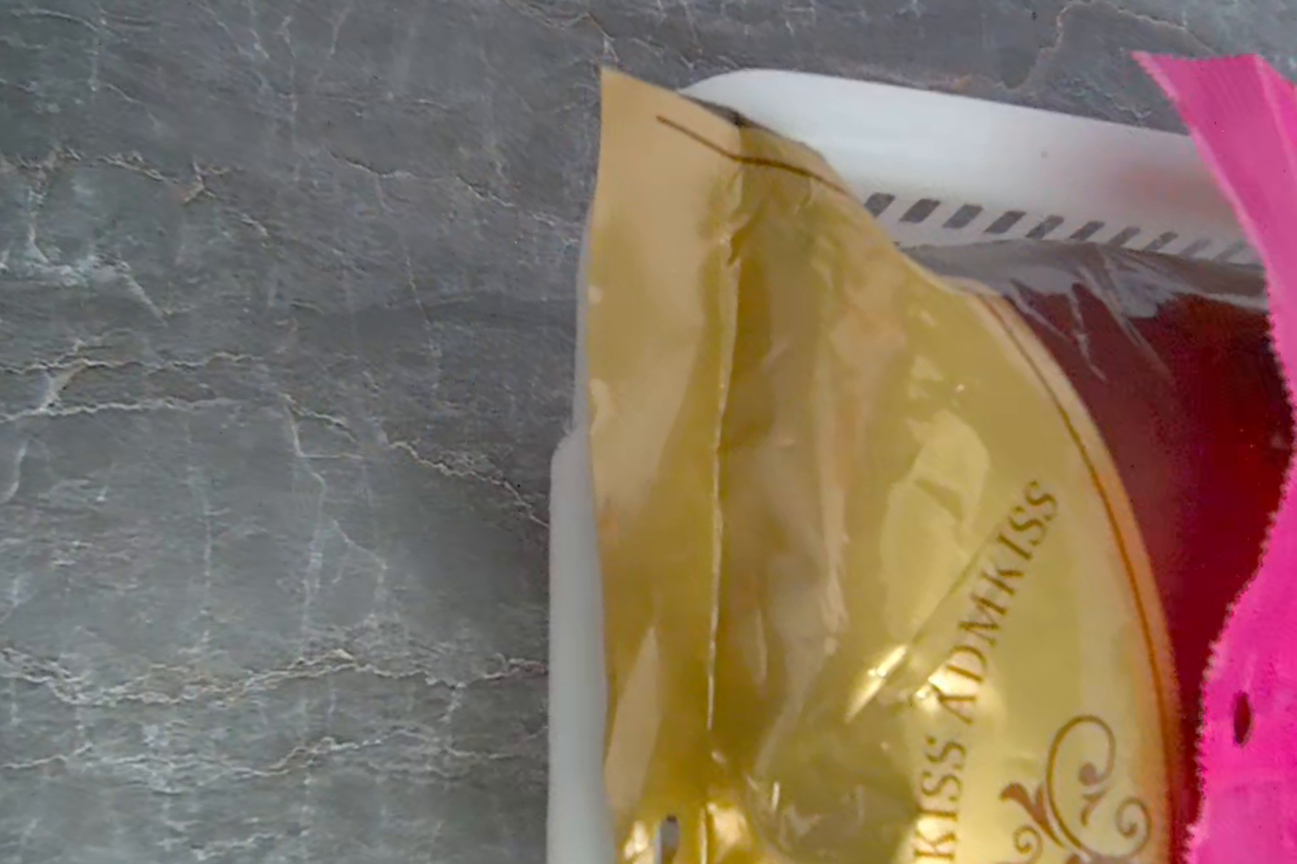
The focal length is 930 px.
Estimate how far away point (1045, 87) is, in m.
0.324
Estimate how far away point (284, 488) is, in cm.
22.7
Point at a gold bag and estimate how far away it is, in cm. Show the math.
Pixel: (879, 595)
Opposite edges: (609, 682), (1167, 654)
Apparent span = sqrt((1167 - 609)^2 + (682 - 654)^2) = 559 px
Real span ≈ 8.6 cm
Depth = focal length * real span / apparent span = 930 * 8.6 / 559 = 14.3 cm
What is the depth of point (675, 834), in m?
0.137
